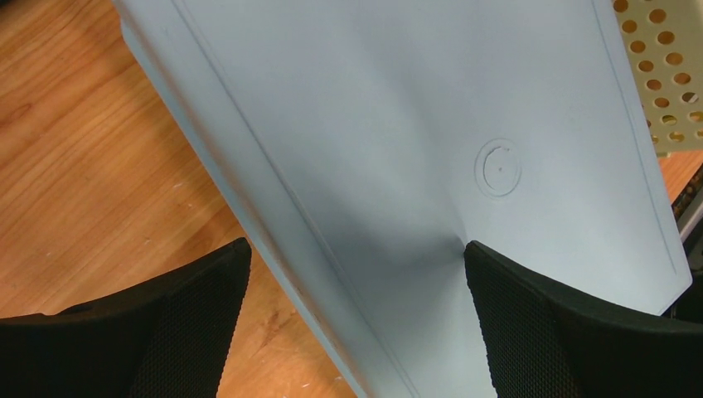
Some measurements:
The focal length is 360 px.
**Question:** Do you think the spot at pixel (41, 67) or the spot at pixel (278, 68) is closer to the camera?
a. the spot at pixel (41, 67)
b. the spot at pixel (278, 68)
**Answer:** b. the spot at pixel (278, 68)

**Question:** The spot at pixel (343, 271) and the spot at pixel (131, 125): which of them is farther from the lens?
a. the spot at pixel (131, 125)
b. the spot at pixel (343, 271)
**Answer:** a. the spot at pixel (131, 125)

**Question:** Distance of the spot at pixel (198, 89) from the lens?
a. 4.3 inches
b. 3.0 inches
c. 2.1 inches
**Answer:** a. 4.3 inches

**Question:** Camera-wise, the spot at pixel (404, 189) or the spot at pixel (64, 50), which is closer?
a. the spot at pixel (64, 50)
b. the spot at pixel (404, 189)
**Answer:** b. the spot at pixel (404, 189)

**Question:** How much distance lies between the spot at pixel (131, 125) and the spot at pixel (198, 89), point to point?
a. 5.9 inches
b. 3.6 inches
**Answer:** b. 3.6 inches

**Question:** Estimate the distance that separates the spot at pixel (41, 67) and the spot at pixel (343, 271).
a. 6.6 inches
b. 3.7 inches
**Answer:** a. 6.6 inches

